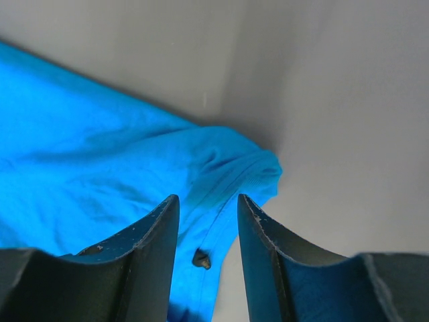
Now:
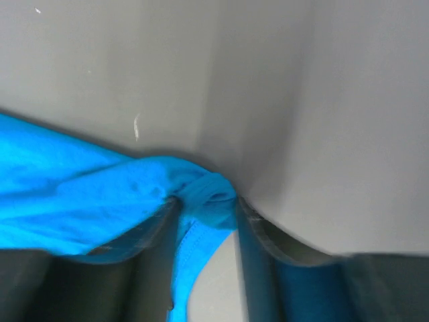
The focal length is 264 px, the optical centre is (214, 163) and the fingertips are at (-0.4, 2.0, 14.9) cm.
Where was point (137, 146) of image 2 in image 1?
[203, 115]
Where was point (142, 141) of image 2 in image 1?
[207, 111]
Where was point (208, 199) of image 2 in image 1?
[258, 172]
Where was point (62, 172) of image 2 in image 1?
[131, 133]
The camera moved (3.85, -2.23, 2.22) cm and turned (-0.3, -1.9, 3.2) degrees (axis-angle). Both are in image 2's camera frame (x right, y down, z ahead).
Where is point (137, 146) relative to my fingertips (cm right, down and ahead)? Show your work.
In image 1: (203, 115)
Lens distortion: small
Corrected for the turn = (203, 115) rotated by (0.3, 1.9, -3.2) degrees = (209, 114)
Shift in x = 209 - 137 = 72 px
Pixels from centre = 209 - 214 = -5 px
Depth = (focal length · move right - pixels from centre · move ahead) / shift = (264 · 3.85 - (-5) · 2.22) / 72 = (1016.4 - (-11.1)) / 72 = 1027.5 / 72 = 14.3 cm
Right of the camera = (x - centre x) · depth / focal length = (137 - 214) · 14.3 / 264 = -4.2 cm
Down from the camera = (y - centre y) · depth / focal length = (146 - 163) · 14.3 / 264 = -0.9 cm
From the fingertips = (right, down, depth) - fingertips = (-4.2, -0.9, 14.3) - (-0.4, 2.0, 14.9) = (-3.8, -2.9, -0.6) cm
Between the fingers? no
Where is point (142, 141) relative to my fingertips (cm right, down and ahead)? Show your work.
In image 1: (207, 111)
Lens distortion: small
Corrected for the turn = (207, 111) rotated by (0.3, 1.9, -3.2) degrees = (213, 110)
Shift in x = 213 - 142 = 71 px
Pixels from centre = 213 - 214 = -1 px
Depth = (focal length · move right - pixels from centre · move ahead) / shift = (264 · 3.85 - (-1) · 2.22) / 71 = (1016.4 - (-2.22)) / 71 = 1018.62 / 71 = 14.3 cm
Right of the camera = (x - centre x) · depth / focal length = (142 - 214) · 14.3 / 264 = -3.9 cm
Down from the camera = (y - centre y) · depth / focal length = (141 - 163) · 14.3 / 264 = -1.2 cm
From the fingertips = (right, down, depth) - fingertips = (-3.9, -1.2, 14.3) - (-0.4, 2.0, 14.9) = (-3.5, -3.2, -0.6) cm
Between the fingers? no
